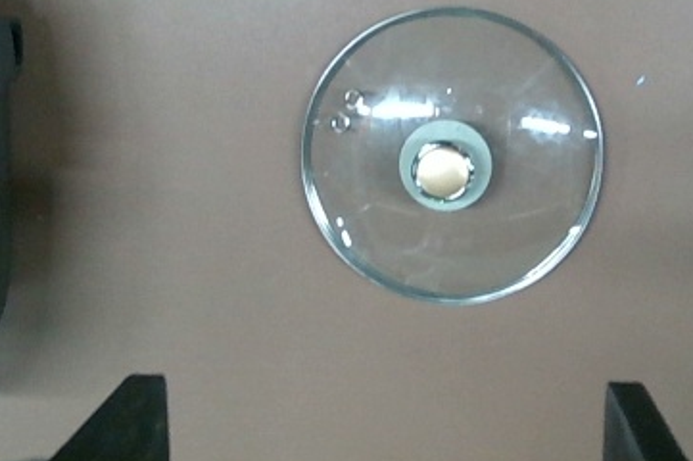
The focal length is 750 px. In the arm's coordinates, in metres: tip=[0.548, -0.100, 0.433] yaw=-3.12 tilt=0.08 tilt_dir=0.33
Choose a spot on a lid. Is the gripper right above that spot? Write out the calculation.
Lid: at (452, 152)
Where the gripper would land: (459, 167)
Error right in the picture ~ -0.005 m
Error up in the picture ~ 0.011 m
Picture right, in the arm's axes = (cos(yaw), sin(yaw)) = (cos(-3.12), sin(-3.12)) = (-1.000, -0.022)
Picture up, in the arm's axes = (-sin(yaw), cos(yaw)) = (0.022, -1.000)
Move = error right * picture right + error up * picture up = -0.005 * (-1.000, -0.022) + 0.011 * (0.022, -1.000) = (0.005, -0.011) m
Goal = tip + move = (0.548, -0.100) + (0.005, -0.011) = (0.553, -0.111) m
Distance to move = sqrt(0.005**2 + (-0.011)**2) = 0.012 m
Lined up (within 0.02 m)? 0.012 < 0.02, so yes
